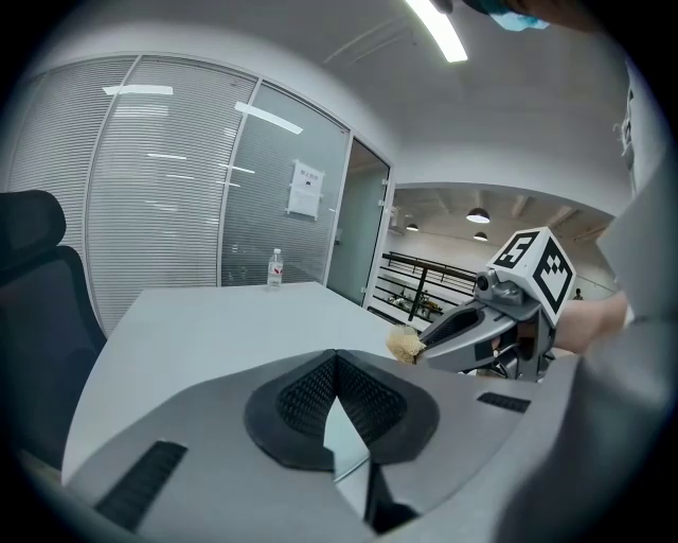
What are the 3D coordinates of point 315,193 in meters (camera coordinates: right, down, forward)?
(-0.179, -0.696, 1.343)

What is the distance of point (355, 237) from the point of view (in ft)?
7.63

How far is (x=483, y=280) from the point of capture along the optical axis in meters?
0.15

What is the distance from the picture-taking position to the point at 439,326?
0.546ft

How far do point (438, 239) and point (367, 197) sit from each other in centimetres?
200.2

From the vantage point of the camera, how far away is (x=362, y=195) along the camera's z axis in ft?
7.15

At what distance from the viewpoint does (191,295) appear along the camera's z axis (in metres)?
0.51

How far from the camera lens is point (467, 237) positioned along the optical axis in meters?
2.62

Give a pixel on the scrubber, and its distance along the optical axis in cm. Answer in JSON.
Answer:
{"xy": [403, 345], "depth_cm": 13.8}

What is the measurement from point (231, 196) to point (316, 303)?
3.083 ft

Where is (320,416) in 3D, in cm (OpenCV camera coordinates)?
(-0.9, 9.3, 8.0)

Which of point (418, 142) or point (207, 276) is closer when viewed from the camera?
point (207, 276)

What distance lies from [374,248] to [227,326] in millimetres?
2079

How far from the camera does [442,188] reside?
5.446ft

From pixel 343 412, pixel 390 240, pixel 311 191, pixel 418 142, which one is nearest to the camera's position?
pixel 343 412

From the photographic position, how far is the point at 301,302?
26.44 inches

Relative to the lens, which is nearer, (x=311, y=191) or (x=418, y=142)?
(x=311, y=191)

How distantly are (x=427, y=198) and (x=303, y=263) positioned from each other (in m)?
2.75
